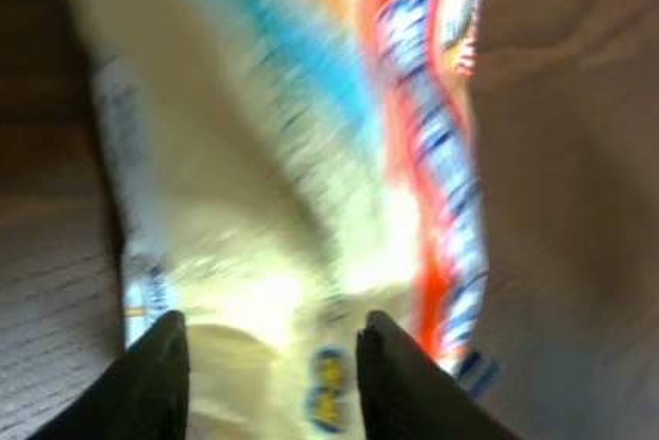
Check the distance from my fingertips to the bag at (297, 114). 44 millimeters.
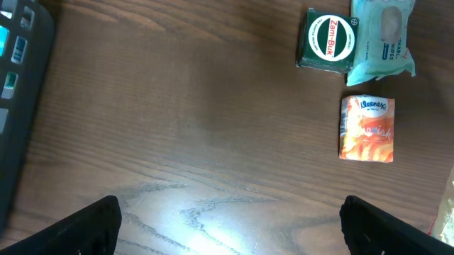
Check the distance from my fingertips to the green tin at (326, 40). 244 millimeters.
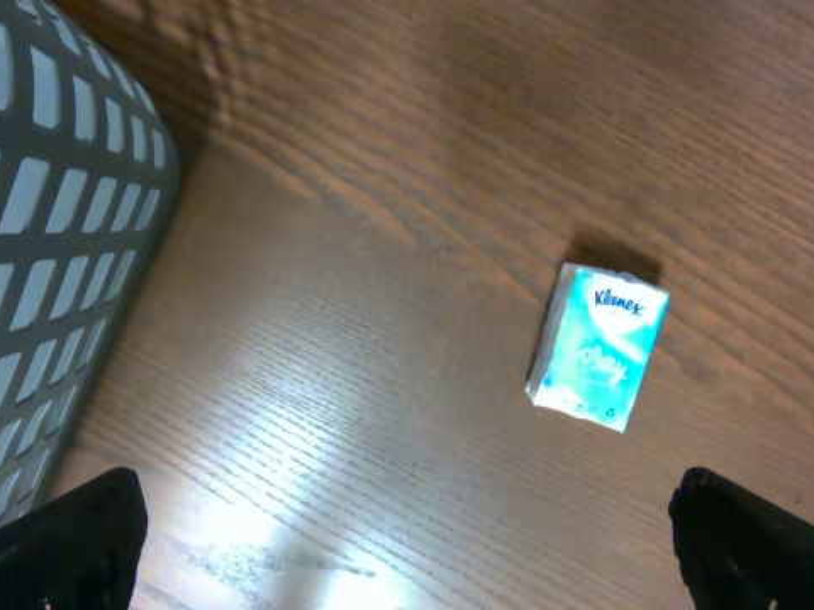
Check the distance from my fingertips to the teal Kleenex tissue pack. 204 millimeters.
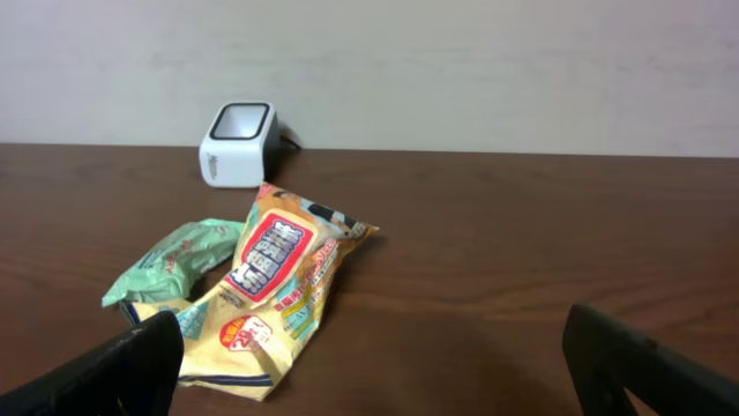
Check the distance from my fingertips to the yellow snack bag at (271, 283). 196 millimeters.
